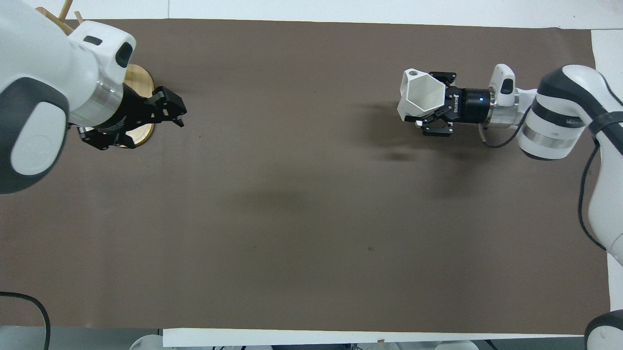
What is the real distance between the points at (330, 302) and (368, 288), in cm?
10.0
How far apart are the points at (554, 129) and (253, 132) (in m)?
0.644
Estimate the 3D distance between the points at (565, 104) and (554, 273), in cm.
50.4
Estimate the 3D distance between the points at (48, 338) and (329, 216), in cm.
163.1
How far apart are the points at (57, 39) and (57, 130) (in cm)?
8.5
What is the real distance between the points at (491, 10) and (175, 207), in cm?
98.1
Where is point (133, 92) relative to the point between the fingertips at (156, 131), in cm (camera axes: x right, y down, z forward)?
2.7, -3.9, -12.4
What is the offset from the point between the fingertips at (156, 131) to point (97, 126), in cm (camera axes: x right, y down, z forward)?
-0.2, 1.3, -15.8
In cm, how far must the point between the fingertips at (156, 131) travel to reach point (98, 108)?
19.9
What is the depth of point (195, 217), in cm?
84.4
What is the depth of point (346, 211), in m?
0.845
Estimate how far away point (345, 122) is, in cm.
86.6
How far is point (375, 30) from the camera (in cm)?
88.3
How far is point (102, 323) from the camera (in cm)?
80.5
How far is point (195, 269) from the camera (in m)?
0.834
